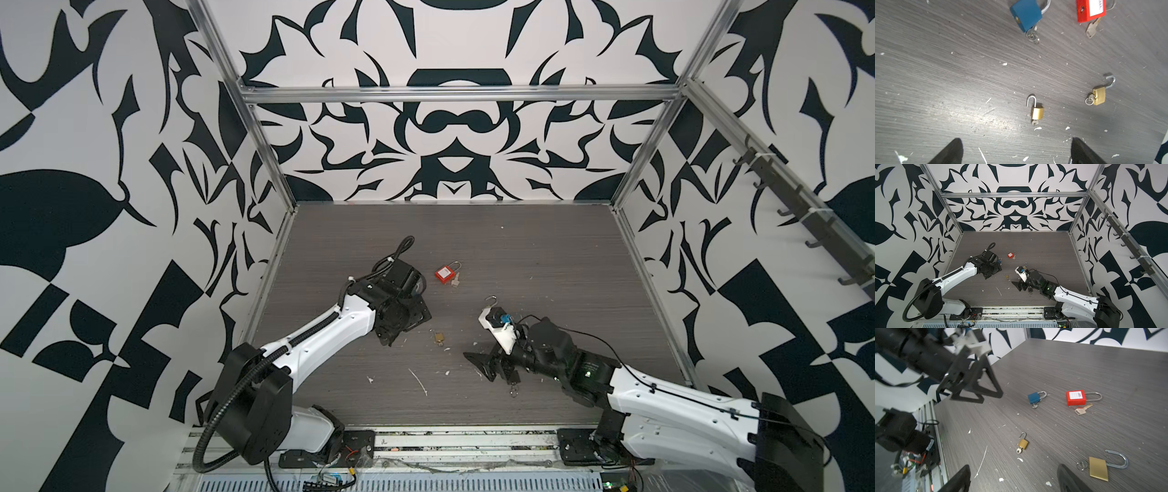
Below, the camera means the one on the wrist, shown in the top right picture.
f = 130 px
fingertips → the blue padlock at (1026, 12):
16 centimeters.
